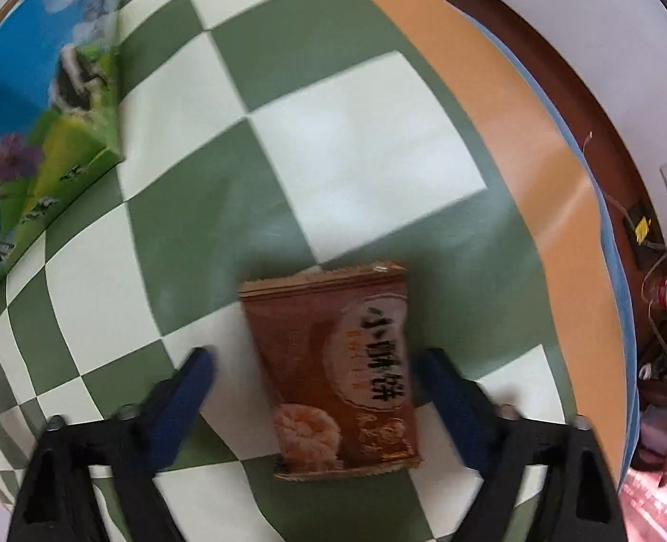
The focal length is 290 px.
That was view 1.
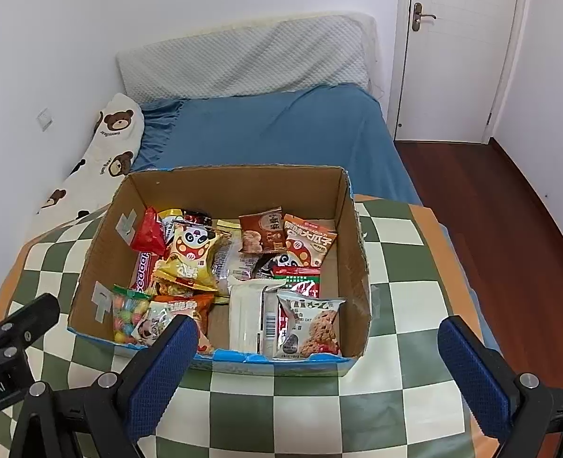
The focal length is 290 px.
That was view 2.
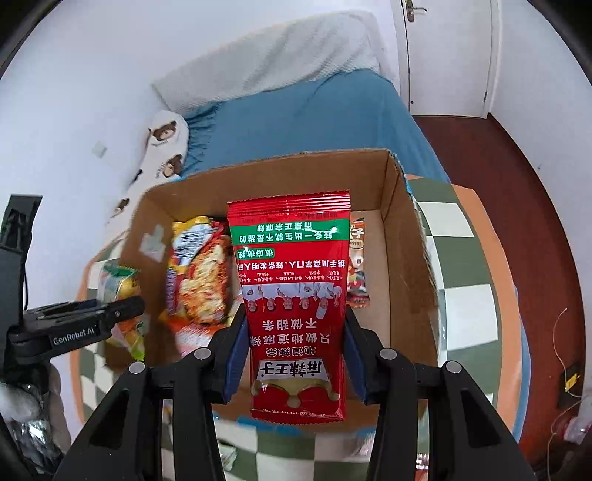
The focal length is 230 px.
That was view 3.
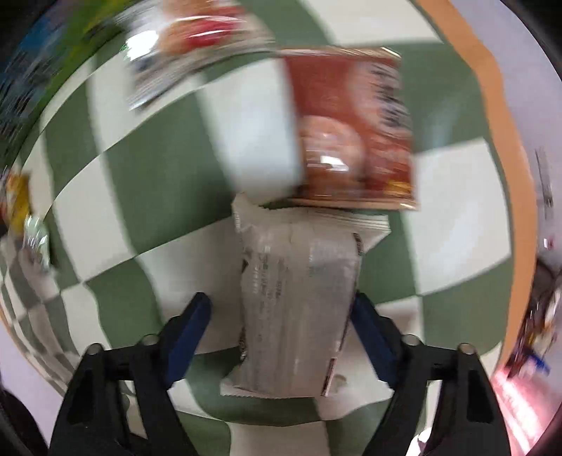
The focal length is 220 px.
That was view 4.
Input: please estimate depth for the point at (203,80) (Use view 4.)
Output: 0.090 meters.
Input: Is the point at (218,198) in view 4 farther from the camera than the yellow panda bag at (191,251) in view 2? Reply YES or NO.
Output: NO.
